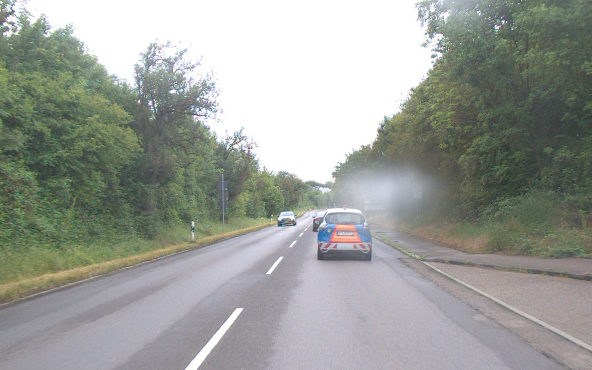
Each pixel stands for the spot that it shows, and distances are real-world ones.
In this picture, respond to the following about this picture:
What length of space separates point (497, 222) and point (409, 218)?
2884cm

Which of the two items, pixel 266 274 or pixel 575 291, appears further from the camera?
pixel 266 274

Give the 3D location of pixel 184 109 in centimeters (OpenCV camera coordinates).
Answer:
(-566, -364, 3584)

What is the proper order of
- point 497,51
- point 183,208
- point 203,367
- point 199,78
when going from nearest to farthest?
1. point 203,367
2. point 497,51
3. point 199,78
4. point 183,208

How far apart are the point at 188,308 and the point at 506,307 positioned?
5.20 meters

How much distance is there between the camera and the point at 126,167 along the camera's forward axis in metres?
33.9

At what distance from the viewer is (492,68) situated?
75.2 feet

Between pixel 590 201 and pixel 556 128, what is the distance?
8716mm

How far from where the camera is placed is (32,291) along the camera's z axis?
45.1 ft

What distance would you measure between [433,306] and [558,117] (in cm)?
1718

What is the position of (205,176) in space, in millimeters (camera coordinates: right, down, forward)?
(-7572, -649, 58923)

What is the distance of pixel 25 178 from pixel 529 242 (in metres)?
15.9

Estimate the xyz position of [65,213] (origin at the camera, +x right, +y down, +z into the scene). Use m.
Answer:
(-8.38, 0.99, 25.73)

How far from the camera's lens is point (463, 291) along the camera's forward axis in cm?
1335

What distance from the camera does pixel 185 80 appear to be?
107ft

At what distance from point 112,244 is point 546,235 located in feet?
54.0

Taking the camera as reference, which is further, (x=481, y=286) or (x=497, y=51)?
(x=497, y=51)

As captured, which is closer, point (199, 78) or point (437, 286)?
point (437, 286)

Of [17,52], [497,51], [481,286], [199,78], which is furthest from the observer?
[199,78]

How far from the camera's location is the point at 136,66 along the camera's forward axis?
108 feet

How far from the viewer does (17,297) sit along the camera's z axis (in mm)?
12932

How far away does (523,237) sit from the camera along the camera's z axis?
20.3 meters

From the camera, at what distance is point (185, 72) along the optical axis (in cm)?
3539
